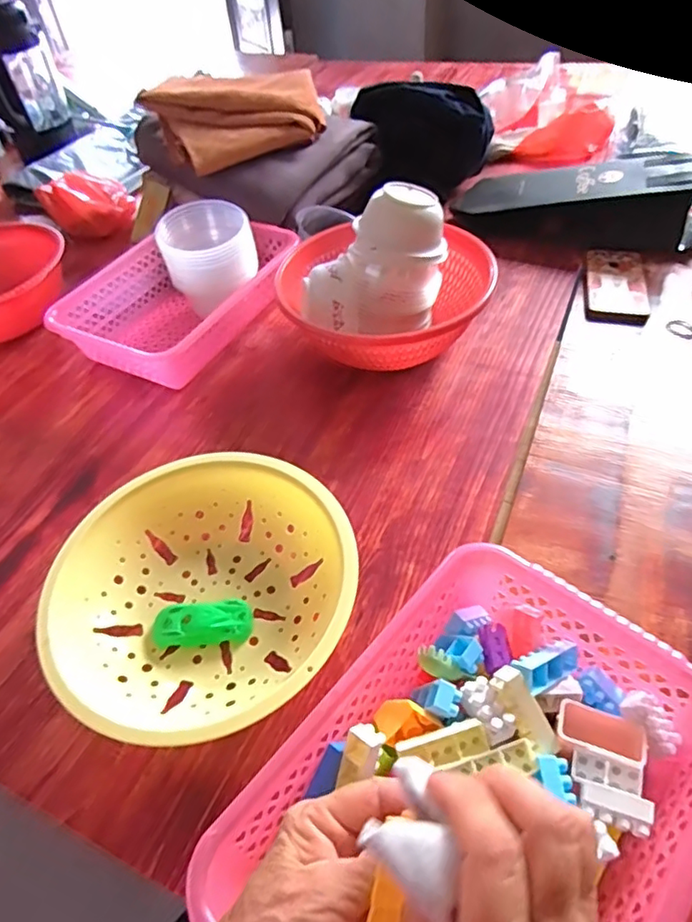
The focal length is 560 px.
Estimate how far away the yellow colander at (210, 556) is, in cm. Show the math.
Edge pixels: (38, 600), (355, 600)
Physical size across the view: about 27.0 cm
Size in the image = 355 - 38 = 317 px
Distance = focal length * physical size / size in the image = 560 * 27.0 / 317 = 47.7 cm
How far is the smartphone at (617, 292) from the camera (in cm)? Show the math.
Edge pixels: (617, 251), (617, 322)
Physical size across the view: about 9.7 cm
Size in the image = 322 - 251 = 71 px
Distance = focal length * physical size / size in the image = 560 * 9.7 / 71 = 76.5 cm
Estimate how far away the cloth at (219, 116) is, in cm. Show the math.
Edge pixels: (163, 135), (315, 87)
Physical size across the view: about 24.6 cm
Size in the image = sqrt((315 - 163)^2 + (135 - 87)^2) = 159 px
Distance = focal length * physical size / size in the image = 560 * 24.6 / 159 = 86.6 cm
